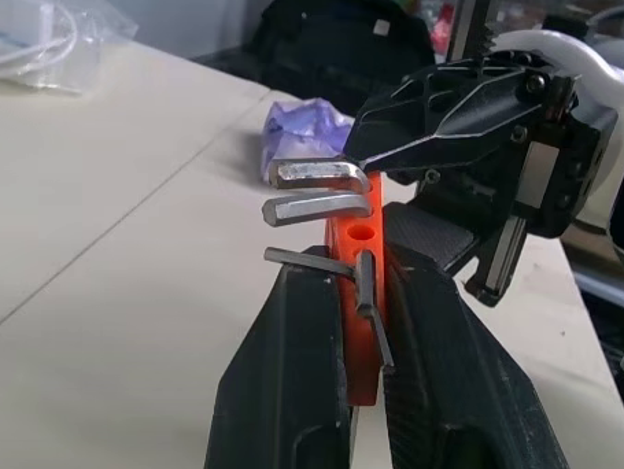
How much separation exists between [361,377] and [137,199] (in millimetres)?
370

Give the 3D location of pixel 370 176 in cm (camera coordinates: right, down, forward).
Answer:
(1.0, -1.0, 9.6)

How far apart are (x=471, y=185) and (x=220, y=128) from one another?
44.7cm

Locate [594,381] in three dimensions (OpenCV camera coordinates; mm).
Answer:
(205, 108, 398)

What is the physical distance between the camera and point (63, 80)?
0.53m

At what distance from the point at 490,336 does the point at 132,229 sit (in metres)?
0.35

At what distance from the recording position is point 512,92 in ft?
0.47

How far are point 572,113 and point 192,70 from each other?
2.089ft

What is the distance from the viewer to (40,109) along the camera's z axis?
49.5 centimetres

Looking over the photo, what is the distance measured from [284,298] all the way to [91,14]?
59.0 cm

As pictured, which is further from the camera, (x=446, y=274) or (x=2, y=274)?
(x=2, y=274)

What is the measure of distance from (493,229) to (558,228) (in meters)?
0.02

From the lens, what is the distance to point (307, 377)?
0.205ft

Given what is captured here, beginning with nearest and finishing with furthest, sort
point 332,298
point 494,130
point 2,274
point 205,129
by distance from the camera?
point 332,298, point 494,130, point 2,274, point 205,129

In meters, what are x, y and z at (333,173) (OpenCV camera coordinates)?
(0.004, -0.010, 0.089)

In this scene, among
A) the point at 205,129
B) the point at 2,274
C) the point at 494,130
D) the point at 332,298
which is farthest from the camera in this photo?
the point at 205,129

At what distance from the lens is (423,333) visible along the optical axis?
2.78 inches

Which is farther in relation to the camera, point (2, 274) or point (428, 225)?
point (2, 274)

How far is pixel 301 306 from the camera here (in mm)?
71

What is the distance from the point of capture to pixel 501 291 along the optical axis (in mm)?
177

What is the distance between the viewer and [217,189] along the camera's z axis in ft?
1.53

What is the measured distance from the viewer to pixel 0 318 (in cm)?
28.5

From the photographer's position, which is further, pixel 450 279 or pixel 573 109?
pixel 573 109
